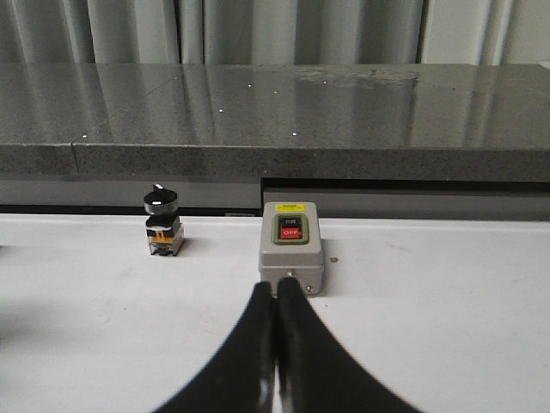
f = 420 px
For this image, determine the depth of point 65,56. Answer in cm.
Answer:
112.5
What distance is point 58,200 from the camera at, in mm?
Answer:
551
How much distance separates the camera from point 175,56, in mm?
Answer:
1078
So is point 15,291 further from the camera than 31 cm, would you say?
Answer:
Yes
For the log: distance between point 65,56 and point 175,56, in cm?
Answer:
30.4
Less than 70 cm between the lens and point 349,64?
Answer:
No
